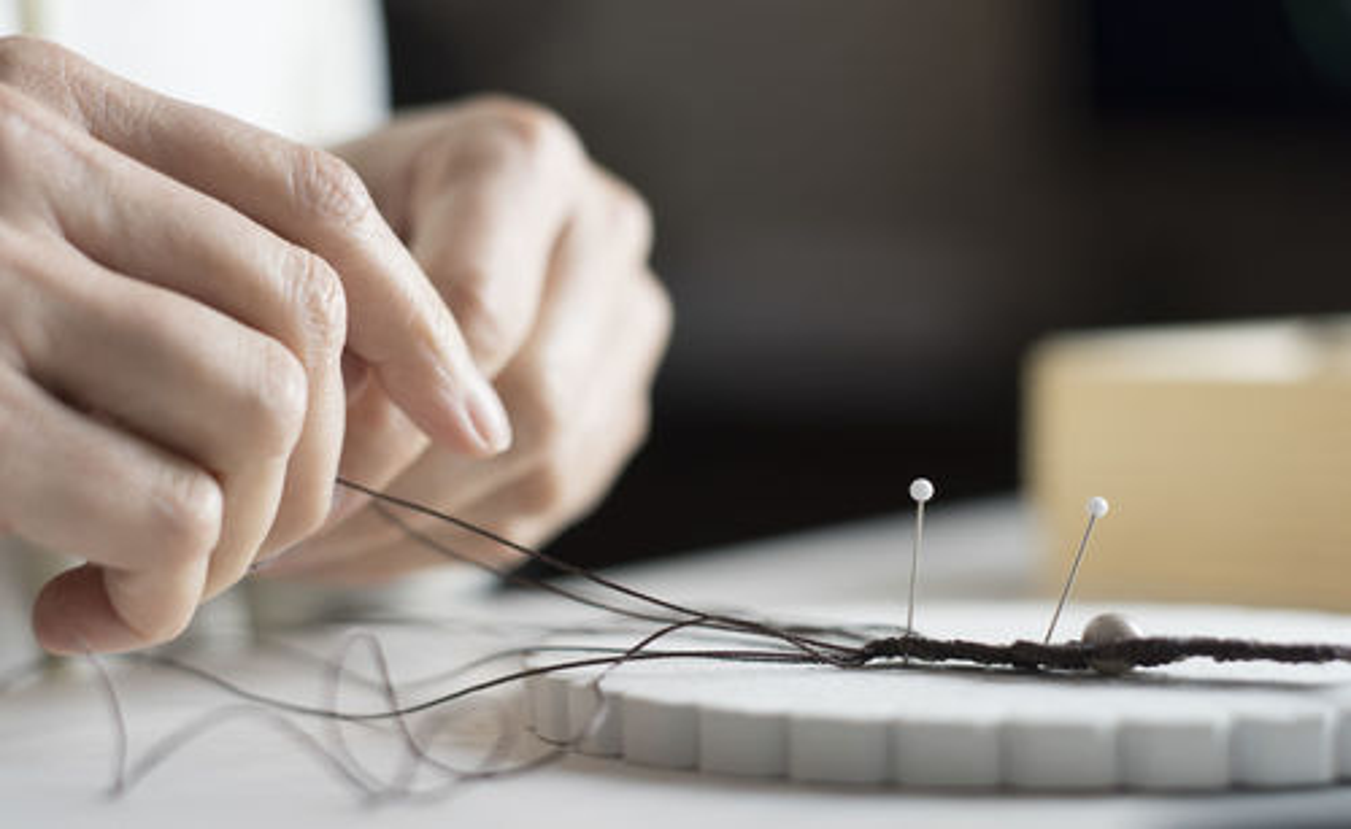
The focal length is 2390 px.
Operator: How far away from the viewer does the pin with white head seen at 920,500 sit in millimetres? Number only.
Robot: 389
